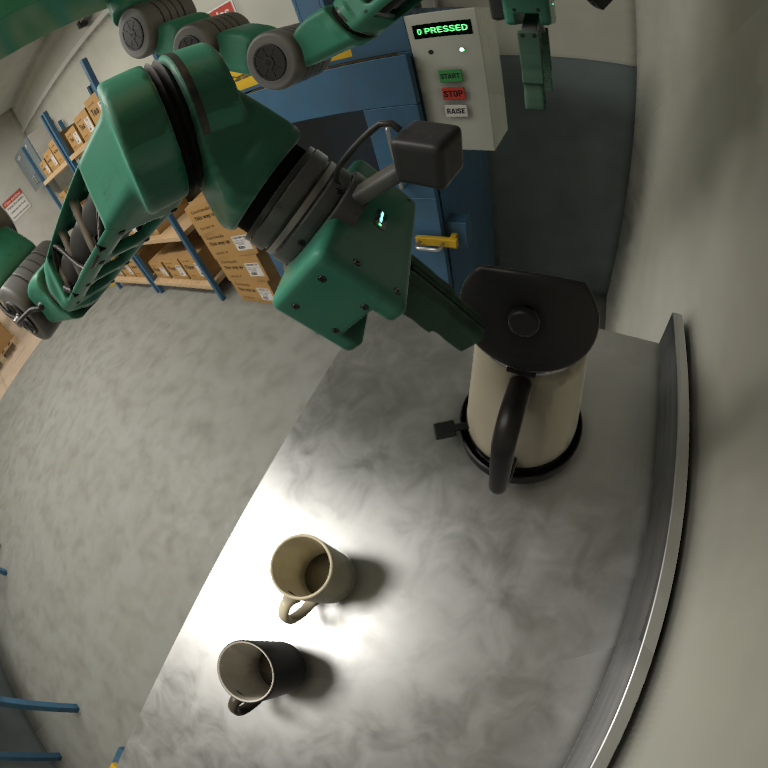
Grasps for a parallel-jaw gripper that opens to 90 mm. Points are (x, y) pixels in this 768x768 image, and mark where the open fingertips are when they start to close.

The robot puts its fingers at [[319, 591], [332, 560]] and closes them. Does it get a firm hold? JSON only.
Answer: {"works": false, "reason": "too_narrow"}

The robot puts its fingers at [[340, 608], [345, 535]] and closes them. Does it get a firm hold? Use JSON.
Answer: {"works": false, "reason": "slips"}

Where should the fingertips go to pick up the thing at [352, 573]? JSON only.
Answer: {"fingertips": [[319, 606], [340, 547]]}

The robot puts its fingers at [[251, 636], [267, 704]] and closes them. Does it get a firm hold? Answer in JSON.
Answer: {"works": true}

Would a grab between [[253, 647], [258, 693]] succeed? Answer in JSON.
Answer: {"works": false, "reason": "too_narrow"}

